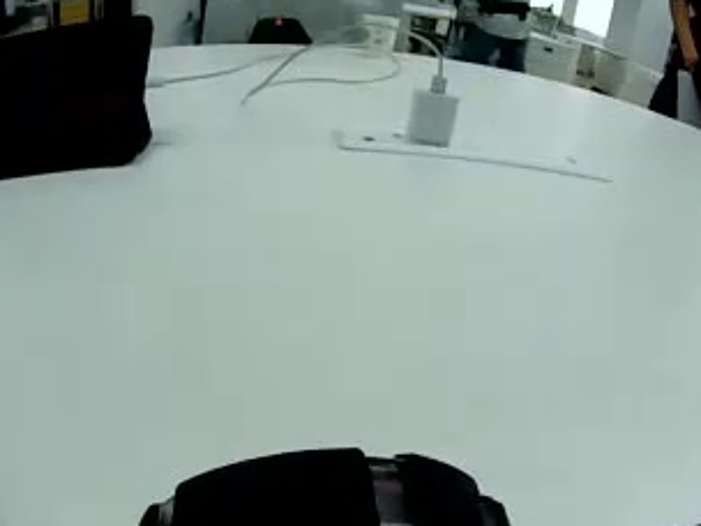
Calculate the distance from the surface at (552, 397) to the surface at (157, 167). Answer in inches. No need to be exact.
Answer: It comes to 14 in.
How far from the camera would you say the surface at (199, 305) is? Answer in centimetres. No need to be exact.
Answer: 25 cm from the camera.
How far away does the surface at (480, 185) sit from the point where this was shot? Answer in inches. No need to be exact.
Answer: Roughly 16 in from the viewpoint.
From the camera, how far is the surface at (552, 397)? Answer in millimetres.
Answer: Approximately 215 mm.
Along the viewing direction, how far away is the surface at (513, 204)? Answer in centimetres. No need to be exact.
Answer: That's 40 cm.
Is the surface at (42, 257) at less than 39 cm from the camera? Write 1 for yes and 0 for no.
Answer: 1
